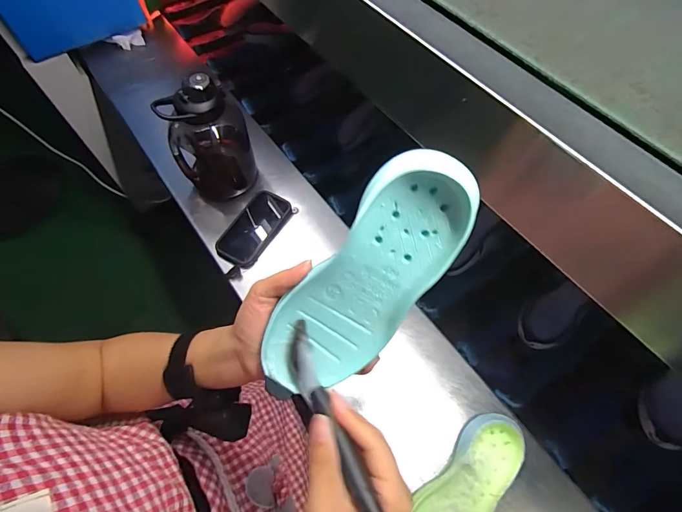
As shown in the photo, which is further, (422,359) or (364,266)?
(422,359)

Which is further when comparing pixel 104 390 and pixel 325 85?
pixel 325 85

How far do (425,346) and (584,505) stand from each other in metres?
0.29

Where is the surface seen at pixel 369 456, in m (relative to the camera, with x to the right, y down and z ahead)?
(0.018, 0.127, 0.240)

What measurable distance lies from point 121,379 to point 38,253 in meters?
1.96

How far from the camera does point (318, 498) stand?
229 mm

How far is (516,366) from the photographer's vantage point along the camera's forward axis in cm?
67.7

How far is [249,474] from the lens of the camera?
0.44 meters

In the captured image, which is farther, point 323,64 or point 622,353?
point 323,64

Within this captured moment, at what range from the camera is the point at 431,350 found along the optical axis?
614mm

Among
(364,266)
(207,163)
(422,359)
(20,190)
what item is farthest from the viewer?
(20,190)

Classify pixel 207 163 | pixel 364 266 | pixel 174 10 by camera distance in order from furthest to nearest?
pixel 174 10 → pixel 207 163 → pixel 364 266

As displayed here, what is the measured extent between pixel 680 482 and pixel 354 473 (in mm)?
638

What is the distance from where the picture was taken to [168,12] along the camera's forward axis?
1241 millimetres

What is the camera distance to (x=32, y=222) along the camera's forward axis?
6.192ft

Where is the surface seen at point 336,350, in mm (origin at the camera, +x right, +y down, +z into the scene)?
(-4, 77, 309)

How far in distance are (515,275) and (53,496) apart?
72.5 cm

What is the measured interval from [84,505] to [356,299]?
0.22 metres

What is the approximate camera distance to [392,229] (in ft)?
0.86

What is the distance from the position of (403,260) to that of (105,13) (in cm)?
114.5

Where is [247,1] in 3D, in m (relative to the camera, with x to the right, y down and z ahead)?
(-0.272, -0.736, 1.095)

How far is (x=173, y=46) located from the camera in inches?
41.78

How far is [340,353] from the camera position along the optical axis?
0.31 m
